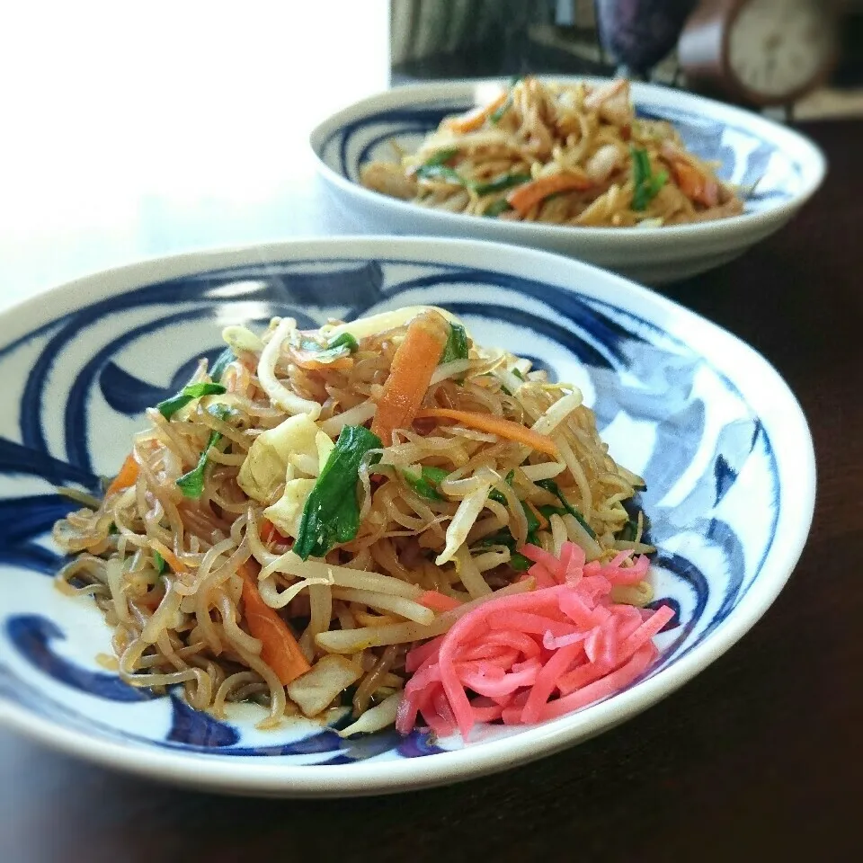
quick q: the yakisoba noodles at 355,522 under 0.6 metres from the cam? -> yes
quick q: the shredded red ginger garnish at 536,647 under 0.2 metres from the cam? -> no
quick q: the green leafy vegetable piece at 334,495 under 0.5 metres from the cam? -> yes
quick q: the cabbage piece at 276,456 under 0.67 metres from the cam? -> yes
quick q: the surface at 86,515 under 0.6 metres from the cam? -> yes
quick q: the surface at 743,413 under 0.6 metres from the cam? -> yes
